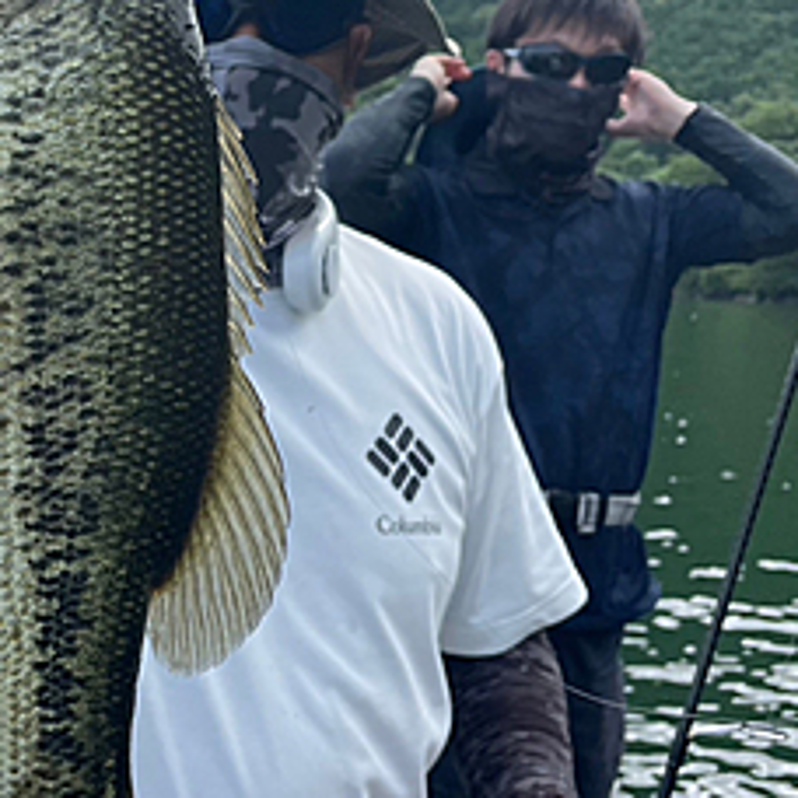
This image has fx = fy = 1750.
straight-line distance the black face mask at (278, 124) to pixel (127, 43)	0.43 m.
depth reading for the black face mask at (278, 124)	1.34 m.
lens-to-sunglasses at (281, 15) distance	1.39 m.
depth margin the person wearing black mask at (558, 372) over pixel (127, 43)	1.24 m.
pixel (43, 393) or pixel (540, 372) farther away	Pixel (540, 372).
